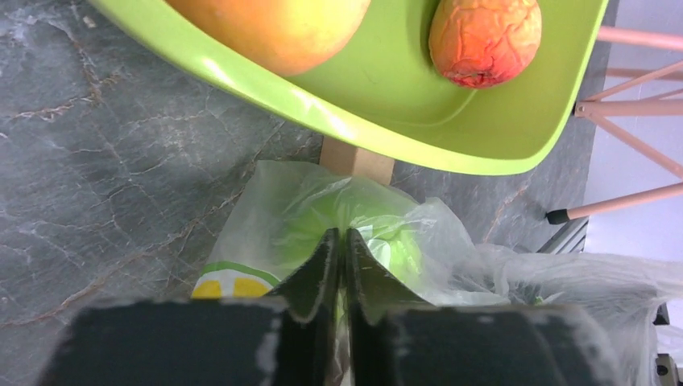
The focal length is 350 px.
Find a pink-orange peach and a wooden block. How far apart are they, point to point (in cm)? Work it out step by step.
Pink-orange peach: pixel (485, 34), depth ≈ 19.0 cm
Wooden block: pixel (347, 160), depth ≈ 18.0 cm
Gap in the image plane ≈ 10.4 cm
Depth gap = 19.0 − 18.0 = 1.0 cm
Straight-line distance = √(gap in the image plane² + depth gap²) = √(10.4² + 1.0²) = 10.4 cm
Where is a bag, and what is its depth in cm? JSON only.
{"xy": [300, 201], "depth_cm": 15.4}
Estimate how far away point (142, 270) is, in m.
0.150
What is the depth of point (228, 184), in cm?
16.6
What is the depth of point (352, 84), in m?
0.198
